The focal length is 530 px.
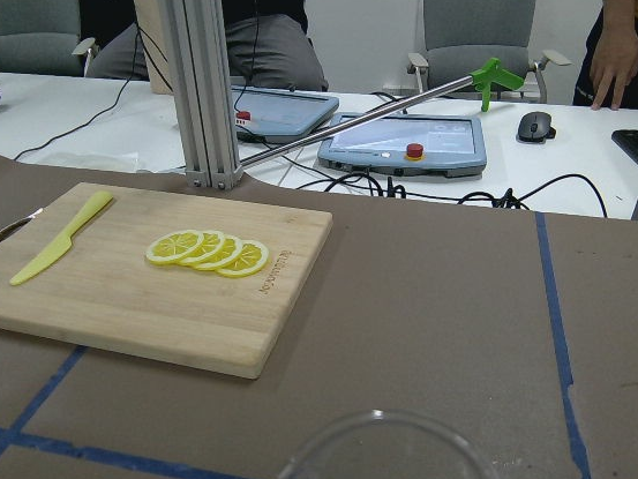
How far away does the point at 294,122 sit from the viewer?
42.36 inches

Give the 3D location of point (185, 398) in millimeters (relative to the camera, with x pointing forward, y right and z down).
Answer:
(412, -102, 122)

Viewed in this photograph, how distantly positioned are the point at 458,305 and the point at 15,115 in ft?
3.833

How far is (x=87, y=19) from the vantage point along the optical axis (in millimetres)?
2488

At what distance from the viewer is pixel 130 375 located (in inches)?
17.09

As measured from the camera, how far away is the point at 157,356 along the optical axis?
0.441 m

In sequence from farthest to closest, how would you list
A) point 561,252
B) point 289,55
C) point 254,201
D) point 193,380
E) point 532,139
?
point 289,55, point 532,139, point 254,201, point 561,252, point 193,380

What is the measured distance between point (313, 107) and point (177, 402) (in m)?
0.847

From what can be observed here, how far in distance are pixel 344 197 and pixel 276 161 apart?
1.186 feet

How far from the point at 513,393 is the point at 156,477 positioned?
10.47 inches

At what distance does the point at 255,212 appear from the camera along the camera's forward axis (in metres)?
0.606

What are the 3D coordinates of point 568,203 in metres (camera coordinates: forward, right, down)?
(0.838, 0.397, -0.057)

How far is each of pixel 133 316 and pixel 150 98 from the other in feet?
3.223

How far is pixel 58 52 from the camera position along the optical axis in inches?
95.98

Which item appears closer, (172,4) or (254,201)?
(172,4)

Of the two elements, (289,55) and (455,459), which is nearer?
(455,459)

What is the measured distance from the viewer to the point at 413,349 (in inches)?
17.65

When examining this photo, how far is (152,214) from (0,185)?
0.850 ft

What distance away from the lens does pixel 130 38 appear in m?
1.530

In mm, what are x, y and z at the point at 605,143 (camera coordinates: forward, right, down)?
(1030, 562, -188)

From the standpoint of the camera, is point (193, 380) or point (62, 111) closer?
point (193, 380)

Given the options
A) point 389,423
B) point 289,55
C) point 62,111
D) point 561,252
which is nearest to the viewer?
point 389,423

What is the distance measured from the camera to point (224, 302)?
478 millimetres
